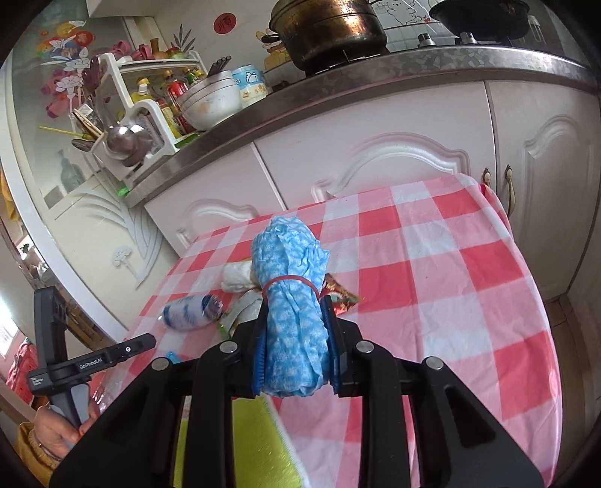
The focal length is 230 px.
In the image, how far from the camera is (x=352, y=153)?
34.2 centimetres

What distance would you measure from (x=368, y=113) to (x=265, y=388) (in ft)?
1.157

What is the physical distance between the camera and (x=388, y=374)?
0.060 metres

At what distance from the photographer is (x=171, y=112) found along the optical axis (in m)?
0.449

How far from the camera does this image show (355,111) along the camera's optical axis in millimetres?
297

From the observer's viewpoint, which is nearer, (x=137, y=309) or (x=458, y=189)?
(x=458, y=189)

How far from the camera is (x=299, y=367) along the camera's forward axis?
0.077 m

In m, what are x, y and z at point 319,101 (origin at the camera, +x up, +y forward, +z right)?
(0.202, 0.279, 0.032)

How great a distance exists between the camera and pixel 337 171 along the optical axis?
1.207 feet

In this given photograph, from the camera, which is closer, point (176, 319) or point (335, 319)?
point (335, 319)

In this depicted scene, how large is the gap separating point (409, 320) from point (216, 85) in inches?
18.12

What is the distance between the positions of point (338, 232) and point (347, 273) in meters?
0.082

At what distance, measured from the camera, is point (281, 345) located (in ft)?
0.277

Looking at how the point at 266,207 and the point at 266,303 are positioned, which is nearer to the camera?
the point at 266,303

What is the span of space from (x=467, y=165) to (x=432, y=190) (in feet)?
0.335

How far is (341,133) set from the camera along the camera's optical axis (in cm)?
32.5

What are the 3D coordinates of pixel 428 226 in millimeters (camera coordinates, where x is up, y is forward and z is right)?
(22, 239, 153)

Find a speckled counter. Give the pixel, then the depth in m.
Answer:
(413,64), 0.205 m
